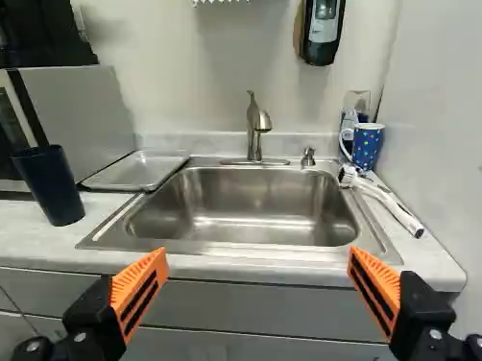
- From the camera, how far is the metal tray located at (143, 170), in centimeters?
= 81.3
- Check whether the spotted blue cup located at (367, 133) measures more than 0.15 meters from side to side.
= No
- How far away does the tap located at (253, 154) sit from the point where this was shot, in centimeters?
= 81.5
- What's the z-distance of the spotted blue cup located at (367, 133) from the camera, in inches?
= 27.2
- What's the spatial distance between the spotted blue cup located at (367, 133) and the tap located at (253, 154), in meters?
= 0.367
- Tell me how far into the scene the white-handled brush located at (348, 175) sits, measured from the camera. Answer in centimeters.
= 63.8
